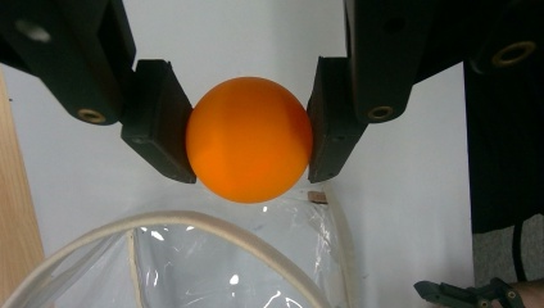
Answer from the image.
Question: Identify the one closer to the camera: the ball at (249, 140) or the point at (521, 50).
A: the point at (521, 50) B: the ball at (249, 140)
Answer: A

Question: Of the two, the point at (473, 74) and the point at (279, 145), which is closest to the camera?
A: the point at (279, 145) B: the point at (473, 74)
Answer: A

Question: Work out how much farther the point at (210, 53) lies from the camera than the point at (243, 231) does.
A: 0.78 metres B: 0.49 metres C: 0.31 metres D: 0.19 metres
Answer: D

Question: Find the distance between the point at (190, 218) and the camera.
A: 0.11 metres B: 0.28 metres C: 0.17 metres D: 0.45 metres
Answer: A

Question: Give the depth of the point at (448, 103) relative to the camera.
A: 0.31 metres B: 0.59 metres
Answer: A

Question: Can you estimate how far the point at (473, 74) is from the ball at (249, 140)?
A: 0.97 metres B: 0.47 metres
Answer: B

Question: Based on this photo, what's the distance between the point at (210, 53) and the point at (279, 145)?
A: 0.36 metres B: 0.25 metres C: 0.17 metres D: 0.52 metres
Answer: B

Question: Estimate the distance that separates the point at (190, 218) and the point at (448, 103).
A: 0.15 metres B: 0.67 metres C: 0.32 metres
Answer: C

